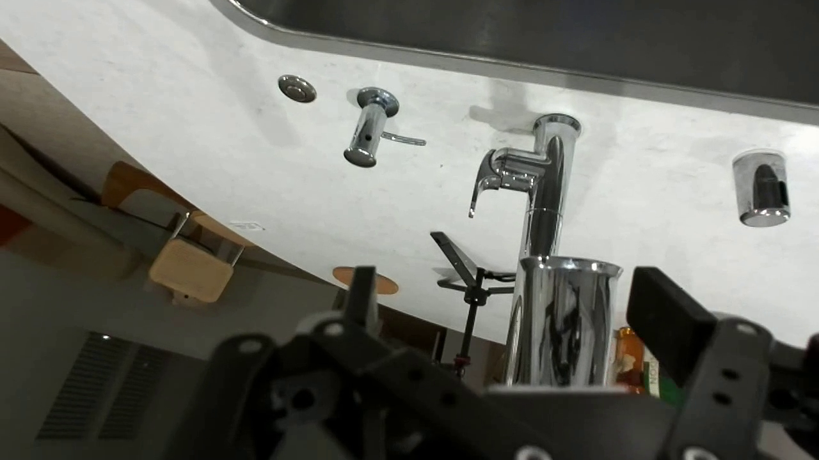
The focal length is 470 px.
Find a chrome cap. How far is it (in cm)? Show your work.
Position in the image: (762, 189)
Edges: (757, 150), (765, 226)
Size in pixels = √((765 - 757)² + (226 - 150)²) = 76 px
Real size ≈ 7.8 cm
Distance from the camera = focal length · real size / size in pixels = 470 · 7.8 / 76 = 48.2 cm
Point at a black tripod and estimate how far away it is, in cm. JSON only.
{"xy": [475, 294], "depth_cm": 101.7}
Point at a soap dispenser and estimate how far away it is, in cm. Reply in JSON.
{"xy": [370, 130], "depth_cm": 51.5}
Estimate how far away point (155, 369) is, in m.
5.927
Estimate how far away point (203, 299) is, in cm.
279.1
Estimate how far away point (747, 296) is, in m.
0.808
